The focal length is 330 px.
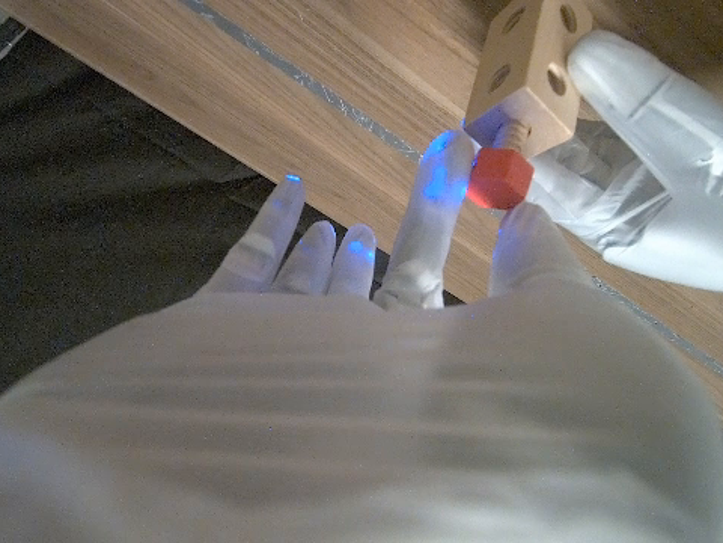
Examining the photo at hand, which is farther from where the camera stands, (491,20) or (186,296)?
(186,296)

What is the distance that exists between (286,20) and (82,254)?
1.400ft

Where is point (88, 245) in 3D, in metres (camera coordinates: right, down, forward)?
(-0.405, -0.036, 0.484)

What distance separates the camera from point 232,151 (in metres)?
0.550

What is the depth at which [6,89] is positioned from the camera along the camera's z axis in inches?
19.07

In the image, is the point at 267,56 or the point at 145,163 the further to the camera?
the point at 145,163

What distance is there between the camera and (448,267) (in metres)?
0.590

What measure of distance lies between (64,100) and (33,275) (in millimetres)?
251

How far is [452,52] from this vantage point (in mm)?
270

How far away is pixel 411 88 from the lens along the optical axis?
311 mm

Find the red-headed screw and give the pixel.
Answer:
[500, 177]

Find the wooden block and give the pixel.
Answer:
(526, 68)

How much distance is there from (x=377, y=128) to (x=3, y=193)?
0.533m

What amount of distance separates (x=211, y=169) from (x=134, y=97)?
0.149 metres

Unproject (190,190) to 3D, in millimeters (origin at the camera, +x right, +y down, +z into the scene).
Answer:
(-281, -122, 544)

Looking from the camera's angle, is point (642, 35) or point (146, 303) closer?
point (642, 35)

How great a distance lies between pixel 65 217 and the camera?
0.480m

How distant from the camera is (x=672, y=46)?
0.213 m

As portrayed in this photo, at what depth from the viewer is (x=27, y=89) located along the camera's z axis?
493 millimetres
